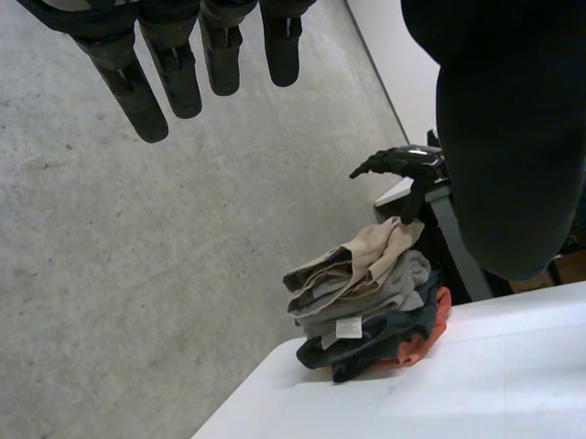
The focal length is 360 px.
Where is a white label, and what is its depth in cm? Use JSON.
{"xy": [349, 328], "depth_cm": 57.6}
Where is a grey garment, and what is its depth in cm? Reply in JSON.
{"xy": [397, 294], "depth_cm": 54.2}
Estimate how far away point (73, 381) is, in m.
0.559
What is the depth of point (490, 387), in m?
0.447
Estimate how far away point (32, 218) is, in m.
0.589
